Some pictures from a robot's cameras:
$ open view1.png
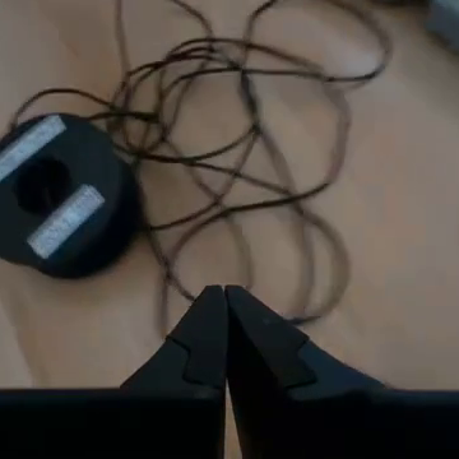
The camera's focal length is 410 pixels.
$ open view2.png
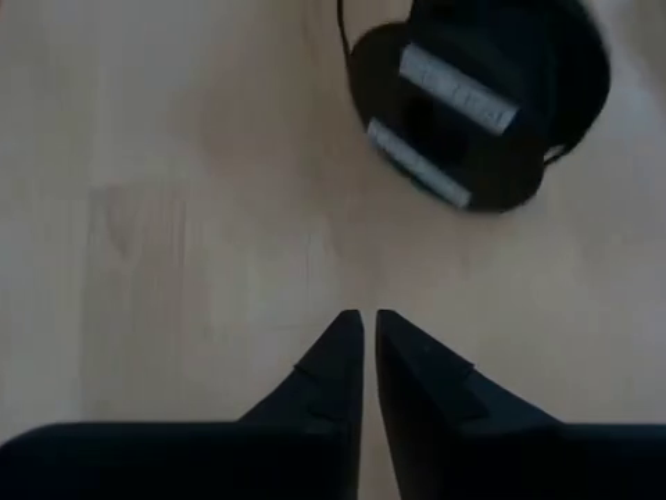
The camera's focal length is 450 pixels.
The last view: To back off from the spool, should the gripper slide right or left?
Left
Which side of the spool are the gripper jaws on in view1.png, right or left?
Right
